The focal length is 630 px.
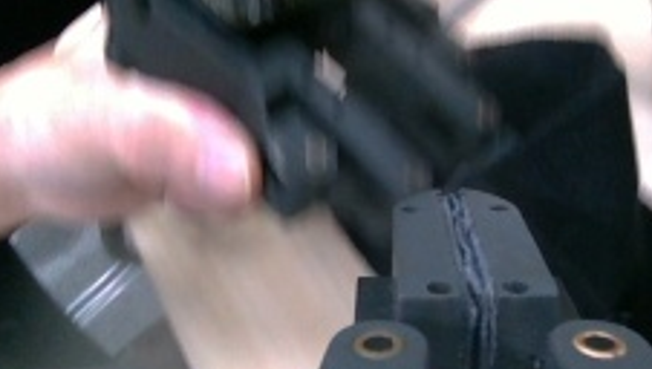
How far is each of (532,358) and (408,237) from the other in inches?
1.00

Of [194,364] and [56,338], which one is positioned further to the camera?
[56,338]

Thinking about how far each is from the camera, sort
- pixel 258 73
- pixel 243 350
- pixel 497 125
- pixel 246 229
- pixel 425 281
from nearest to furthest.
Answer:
pixel 425 281 < pixel 258 73 < pixel 497 125 < pixel 243 350 < pixel 246 229

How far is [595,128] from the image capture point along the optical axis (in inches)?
5.37

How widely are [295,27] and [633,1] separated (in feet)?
0.483

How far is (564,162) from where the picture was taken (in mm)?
139

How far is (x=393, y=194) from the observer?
135 mm

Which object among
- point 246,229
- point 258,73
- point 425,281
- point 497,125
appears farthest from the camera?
point 246,229

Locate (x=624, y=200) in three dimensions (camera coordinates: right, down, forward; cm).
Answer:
(7.0, 0.4, 13.9)

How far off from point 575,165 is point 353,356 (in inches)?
3.65

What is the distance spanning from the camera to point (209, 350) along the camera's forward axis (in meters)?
0.229

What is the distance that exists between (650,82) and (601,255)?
9.3 cm

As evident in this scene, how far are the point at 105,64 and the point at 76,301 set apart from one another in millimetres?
1420

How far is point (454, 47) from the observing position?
0.169m

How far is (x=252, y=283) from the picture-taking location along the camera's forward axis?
0.782ft

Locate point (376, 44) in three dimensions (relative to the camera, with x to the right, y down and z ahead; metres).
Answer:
(0.013, -0.036, 0.163)

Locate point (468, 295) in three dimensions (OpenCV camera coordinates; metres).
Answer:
(0.018, 0.014, 0.077)

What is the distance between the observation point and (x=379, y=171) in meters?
0.135

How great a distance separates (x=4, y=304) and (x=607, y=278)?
1.465 feet

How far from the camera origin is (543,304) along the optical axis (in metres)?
0.074

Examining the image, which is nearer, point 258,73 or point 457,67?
point 258,73

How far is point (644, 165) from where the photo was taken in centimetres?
18.2

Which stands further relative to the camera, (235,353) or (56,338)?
(56,338)
